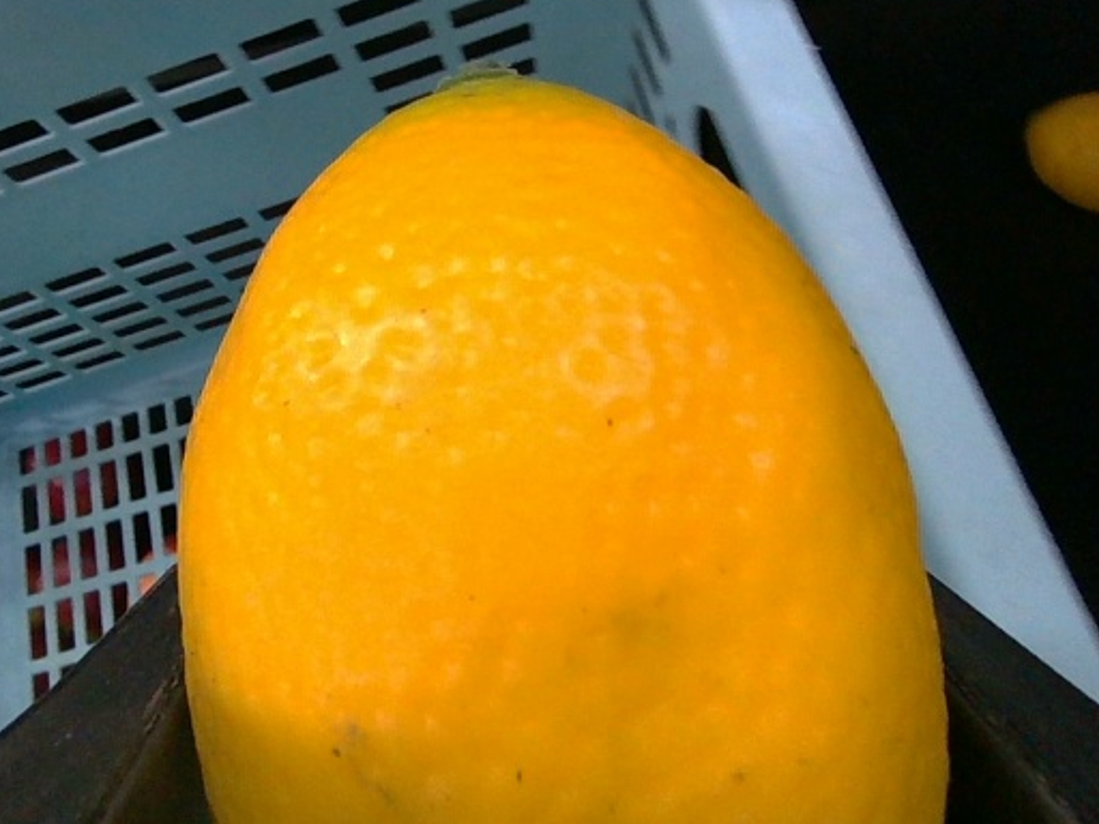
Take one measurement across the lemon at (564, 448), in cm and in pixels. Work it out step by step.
Physical size ≈ 6.0 cm
Opposite edges: (187, 448), (902, 448)
Apparent size = 902 - 187 = 715 px
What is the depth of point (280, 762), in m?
0.06
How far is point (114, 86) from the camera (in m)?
0.24
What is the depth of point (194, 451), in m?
0.07
